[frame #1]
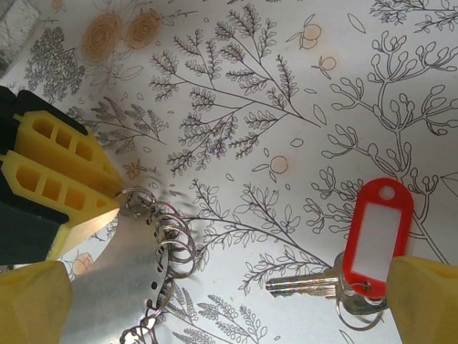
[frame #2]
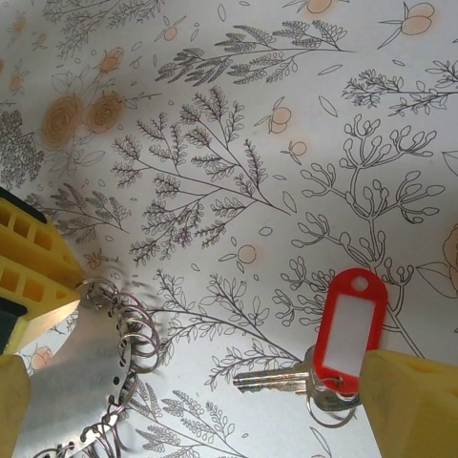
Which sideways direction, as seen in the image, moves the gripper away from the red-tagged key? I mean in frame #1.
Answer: left
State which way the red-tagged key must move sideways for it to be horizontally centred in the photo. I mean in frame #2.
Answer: left
